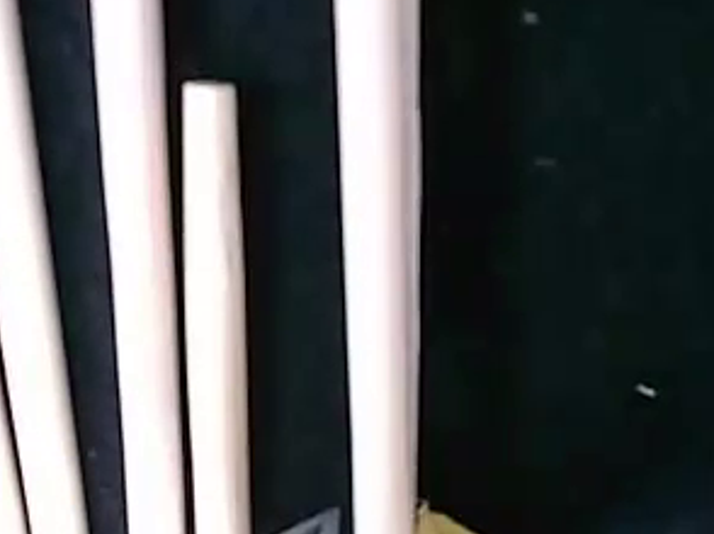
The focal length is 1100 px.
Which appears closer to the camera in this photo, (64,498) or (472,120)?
(472,120)

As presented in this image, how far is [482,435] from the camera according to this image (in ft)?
0.42

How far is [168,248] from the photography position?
127mm

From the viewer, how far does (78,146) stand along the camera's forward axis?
0.415ft

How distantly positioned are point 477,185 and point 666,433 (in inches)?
1.43

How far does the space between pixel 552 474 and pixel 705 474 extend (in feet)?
0.06

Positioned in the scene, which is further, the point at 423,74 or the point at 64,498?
the point at 64,498

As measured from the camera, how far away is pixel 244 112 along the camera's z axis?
0.12 metres

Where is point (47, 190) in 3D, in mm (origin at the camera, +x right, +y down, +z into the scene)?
(-35, -8, 129)

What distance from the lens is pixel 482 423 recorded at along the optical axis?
127 millimetres

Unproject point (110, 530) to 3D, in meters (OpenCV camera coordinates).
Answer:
(-0.032, 0.034, 0.142)

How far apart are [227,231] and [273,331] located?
0.043 ft

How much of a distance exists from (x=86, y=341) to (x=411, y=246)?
4.5 centimetres

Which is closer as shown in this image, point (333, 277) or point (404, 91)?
point (404, 91)

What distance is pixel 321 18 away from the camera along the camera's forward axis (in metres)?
0.12

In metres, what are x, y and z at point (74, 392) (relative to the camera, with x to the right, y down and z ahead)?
(-0.034, 0.015, 0.136)

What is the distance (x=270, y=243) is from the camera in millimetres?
127

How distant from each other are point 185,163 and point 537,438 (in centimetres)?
5.0

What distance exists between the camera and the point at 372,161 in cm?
10.6

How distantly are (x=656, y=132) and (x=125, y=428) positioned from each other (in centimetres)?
7.1

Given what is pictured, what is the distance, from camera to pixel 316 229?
0.12 m
